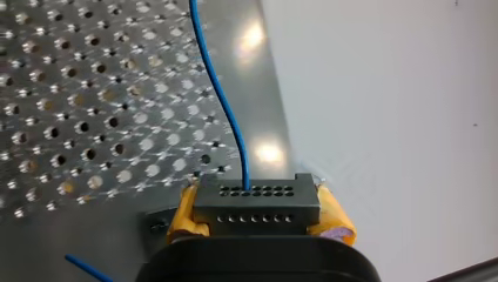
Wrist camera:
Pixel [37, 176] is 17 mm above the table.
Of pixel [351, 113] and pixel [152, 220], pixel [152, 220] is higher.
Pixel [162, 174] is 18 mm above the table.
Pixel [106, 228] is 21 mm above the table.
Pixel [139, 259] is 24 mm above the table.
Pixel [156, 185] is 18 mm above the table.
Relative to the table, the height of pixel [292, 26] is 0 mm.
